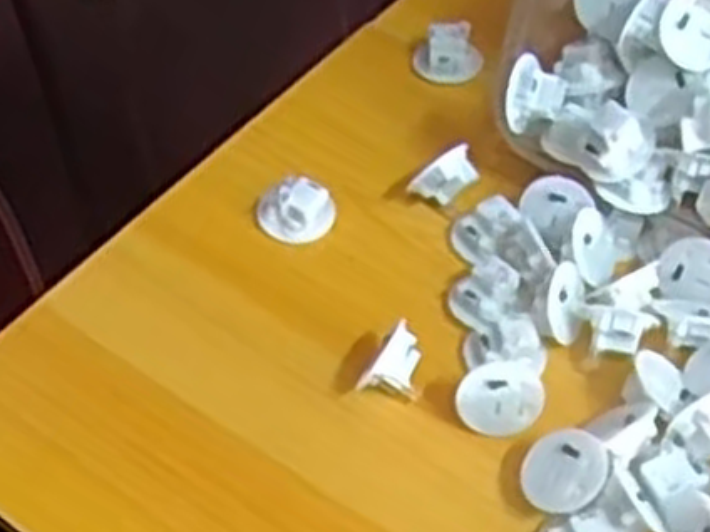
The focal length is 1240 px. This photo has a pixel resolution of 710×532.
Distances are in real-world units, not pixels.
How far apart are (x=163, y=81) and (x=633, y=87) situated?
30.7cm

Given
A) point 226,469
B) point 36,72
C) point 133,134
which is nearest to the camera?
point 226,469

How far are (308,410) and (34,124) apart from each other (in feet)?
0.892

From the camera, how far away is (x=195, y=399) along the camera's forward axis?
0.486 m

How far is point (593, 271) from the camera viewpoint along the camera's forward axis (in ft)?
1.660

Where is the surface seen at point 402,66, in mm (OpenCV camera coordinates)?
(23, -95, 596)

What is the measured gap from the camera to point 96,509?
45.6cm

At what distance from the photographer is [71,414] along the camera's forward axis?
0.479 metres

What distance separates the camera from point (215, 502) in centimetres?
46.3

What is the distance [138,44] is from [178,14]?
29mm

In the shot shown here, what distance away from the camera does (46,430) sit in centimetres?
47.5

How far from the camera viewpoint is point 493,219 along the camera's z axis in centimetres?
52.1

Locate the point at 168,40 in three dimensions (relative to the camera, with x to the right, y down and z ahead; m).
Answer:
(-0.103, -0.125, 0.710)

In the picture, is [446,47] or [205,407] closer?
[205,407]

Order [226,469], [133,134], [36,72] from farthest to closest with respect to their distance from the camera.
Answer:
[133,134] → [36,72] → [226,469]

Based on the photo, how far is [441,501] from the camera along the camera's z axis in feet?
1.526

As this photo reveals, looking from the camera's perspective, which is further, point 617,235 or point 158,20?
point 158,20

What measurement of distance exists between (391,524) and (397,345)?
0.221 feet

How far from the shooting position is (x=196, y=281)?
0.523 meters

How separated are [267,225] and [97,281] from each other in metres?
0.074

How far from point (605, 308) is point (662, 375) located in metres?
0.035

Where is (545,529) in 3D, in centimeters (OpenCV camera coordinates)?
(6.9, 9.5, 44.2)
